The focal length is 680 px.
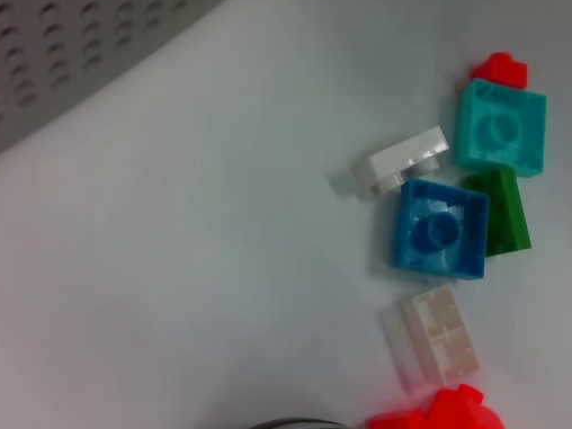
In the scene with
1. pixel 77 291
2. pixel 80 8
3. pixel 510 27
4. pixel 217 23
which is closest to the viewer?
pixel 80 8

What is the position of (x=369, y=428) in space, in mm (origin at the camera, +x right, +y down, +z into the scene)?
(28, 72, 230)

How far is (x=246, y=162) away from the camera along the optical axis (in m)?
0.238

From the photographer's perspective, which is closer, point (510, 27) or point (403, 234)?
point (403, 234)

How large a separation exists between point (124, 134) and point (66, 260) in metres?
0.045

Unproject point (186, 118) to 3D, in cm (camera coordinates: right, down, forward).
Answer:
(-3.4, -3.3, 23.5)

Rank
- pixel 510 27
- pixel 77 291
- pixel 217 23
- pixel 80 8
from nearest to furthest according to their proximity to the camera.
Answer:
pixel 80 8 → pixel 77 291 → pixel 217 23 → pixel 510 27

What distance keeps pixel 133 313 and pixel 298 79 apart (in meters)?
0.101

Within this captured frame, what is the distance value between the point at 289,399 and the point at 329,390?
0.014 meters

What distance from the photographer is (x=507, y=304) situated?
0.255 metres

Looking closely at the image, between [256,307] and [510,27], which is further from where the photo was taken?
[510,27]

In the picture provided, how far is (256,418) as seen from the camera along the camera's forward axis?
222 mm

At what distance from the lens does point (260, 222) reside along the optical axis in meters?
0.235

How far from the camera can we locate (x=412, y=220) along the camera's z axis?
0.801ft

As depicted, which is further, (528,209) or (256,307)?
(528,209)

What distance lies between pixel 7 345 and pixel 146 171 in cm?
6.8

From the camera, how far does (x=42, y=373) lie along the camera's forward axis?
8.19 inches

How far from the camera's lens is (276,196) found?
0.238 metres

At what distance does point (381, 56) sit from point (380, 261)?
78mm

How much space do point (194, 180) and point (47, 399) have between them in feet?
0.267

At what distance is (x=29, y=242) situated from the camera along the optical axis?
0.702 feet

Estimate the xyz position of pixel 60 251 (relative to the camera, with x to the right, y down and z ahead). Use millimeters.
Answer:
(-70, 12, 216)

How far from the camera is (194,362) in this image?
22.0cm
